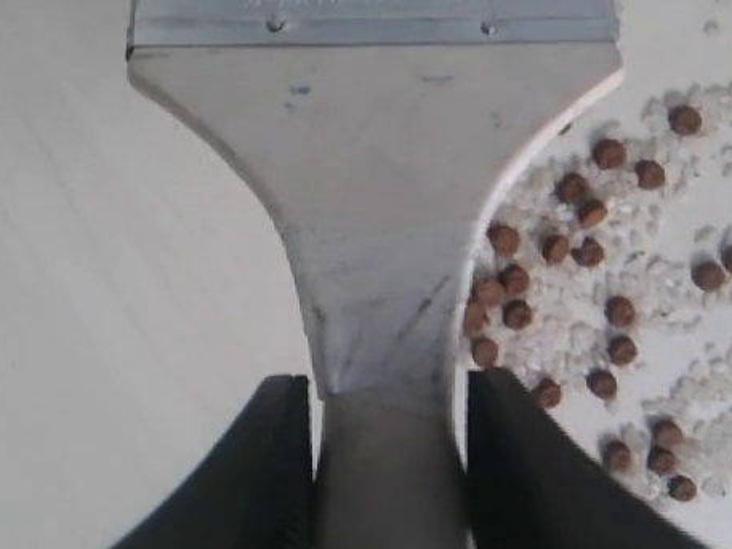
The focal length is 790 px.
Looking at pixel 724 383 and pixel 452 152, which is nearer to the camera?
pixel 452 152

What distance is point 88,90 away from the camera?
177 mm

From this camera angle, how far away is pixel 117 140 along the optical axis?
0.181 metres

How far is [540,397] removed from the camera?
21.3 cm

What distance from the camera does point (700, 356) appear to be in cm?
21.8

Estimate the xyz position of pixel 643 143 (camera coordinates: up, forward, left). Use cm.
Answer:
(3.3, 19.9, -7.0)

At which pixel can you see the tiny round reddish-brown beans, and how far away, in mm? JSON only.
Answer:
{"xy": [611, 156], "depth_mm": 196}

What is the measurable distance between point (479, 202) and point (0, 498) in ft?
0.504

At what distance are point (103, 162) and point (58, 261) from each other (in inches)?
1.02

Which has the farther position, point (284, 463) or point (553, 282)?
point (553, 282)

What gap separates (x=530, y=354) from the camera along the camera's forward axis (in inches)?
8.29

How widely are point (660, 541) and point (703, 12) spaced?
0.158 m

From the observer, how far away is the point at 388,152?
0.111 meters

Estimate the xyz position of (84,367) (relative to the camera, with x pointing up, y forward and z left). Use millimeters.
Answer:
(-22, 195, 68)

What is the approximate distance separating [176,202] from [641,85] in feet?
0.387

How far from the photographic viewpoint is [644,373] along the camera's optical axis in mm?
217

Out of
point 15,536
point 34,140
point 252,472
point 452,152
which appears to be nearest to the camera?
point 252,472

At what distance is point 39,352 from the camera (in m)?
0.193

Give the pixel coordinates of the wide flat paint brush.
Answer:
[374, 180]
